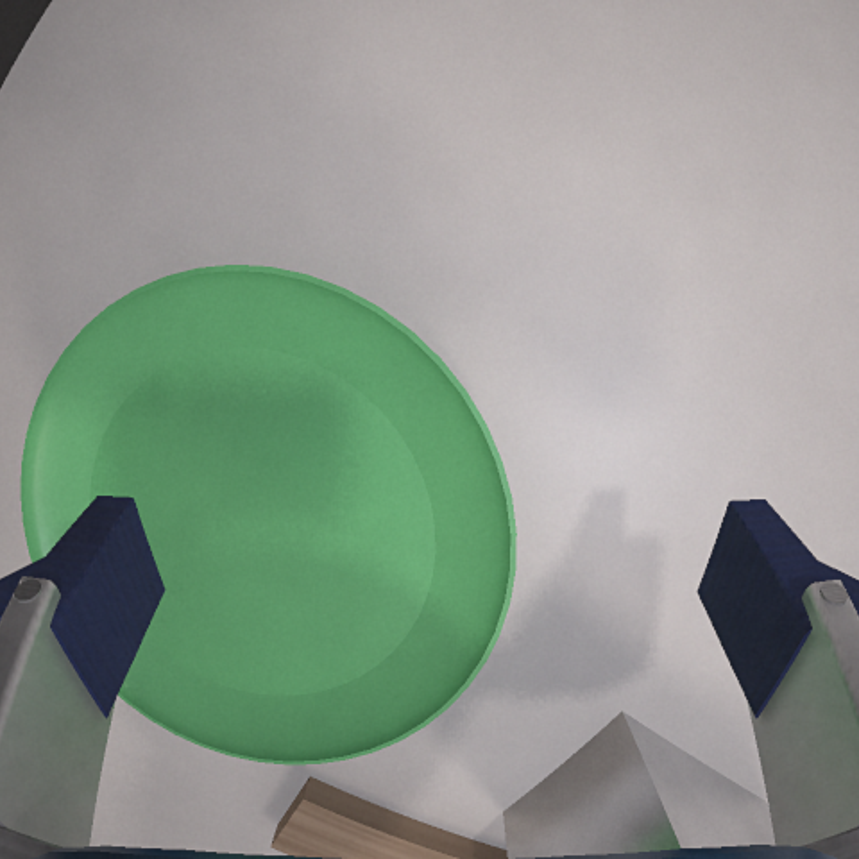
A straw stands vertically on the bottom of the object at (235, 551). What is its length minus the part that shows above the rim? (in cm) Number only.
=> 1
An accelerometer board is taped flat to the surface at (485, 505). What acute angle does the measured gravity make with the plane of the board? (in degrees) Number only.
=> 62
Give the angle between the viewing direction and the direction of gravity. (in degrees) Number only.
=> 10
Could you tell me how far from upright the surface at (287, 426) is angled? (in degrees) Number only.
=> 90
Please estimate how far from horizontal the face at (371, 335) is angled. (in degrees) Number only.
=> 28
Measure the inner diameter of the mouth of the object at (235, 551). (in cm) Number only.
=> 14
